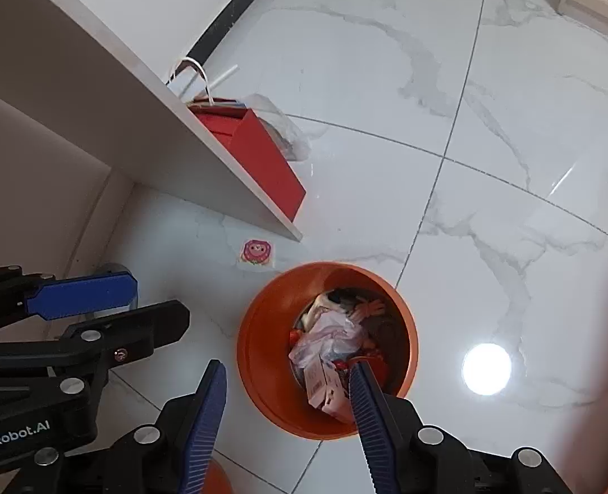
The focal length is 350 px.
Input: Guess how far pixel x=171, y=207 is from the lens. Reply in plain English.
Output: 84.4cm or so.
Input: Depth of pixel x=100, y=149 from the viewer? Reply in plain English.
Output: Maybe 62.3cm.
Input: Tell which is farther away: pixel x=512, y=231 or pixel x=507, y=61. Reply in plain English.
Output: Pixel x=507, y=61.
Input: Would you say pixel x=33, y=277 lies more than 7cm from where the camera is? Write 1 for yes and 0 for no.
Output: 1
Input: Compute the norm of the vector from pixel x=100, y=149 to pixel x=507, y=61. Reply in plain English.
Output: Approximately 102.2cm.
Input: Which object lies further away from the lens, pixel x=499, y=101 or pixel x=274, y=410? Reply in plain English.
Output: pixel x=499, y=101
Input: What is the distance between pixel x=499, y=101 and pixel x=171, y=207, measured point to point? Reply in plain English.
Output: Looks like 86.7cm.
